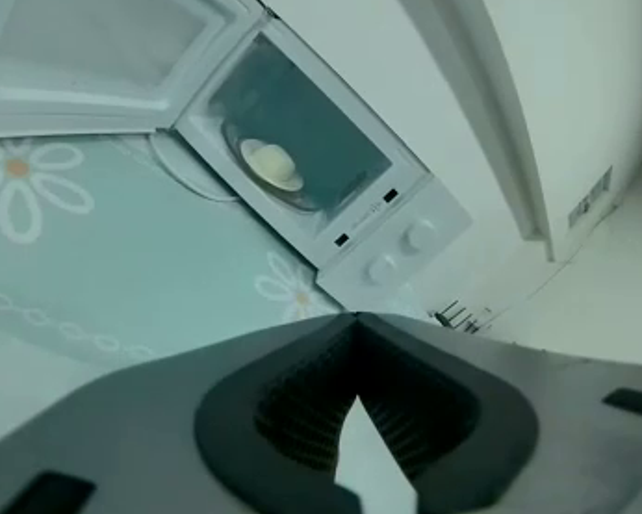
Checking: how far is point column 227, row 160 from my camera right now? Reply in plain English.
About 41.8 centimetres from the camera.
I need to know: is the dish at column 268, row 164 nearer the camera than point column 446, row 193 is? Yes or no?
no
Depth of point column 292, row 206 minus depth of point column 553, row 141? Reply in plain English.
Depth difference is -51.5 centimetres.
